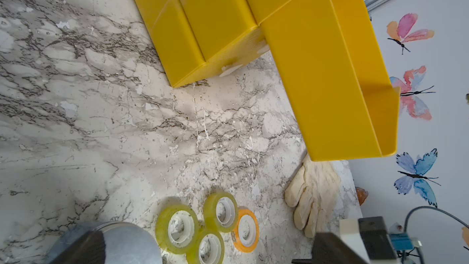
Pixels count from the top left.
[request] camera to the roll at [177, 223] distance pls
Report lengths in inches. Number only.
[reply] 10.3
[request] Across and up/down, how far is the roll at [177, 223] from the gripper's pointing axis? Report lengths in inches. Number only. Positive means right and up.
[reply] -1.4, -5.3
